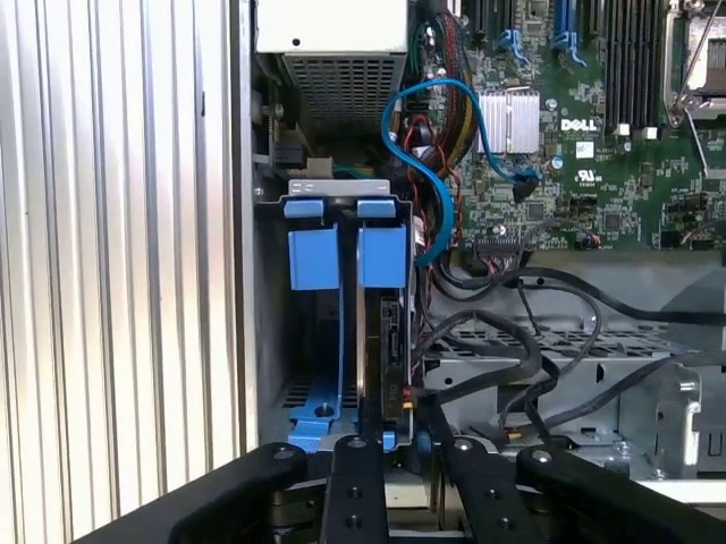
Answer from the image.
Prompt: which one is more distant the surface at 201,406 or the grey perforated metal drive cage at 342,187
Response: The surface at 201,406, by depth.

Prompt: Along the viewing direction, how far away is the green motherboard at 590,170?
Response: 13.0 inches from the camera.

Prompt: Which one is closer up, the surface at 404,141 or the surface at 380,306?
Response: The surface at 380,306, I think.

Prompt: The green motherboard at 590,170 is how far from the grey perforated metal drive cage at 342,187?
Response: They're about 8.9 inches apart.

Prompt: Would you say the surface at 267,283 or the surface at 31,66 is farther from the camera?
Response: The surface at 31,66 is deeper.

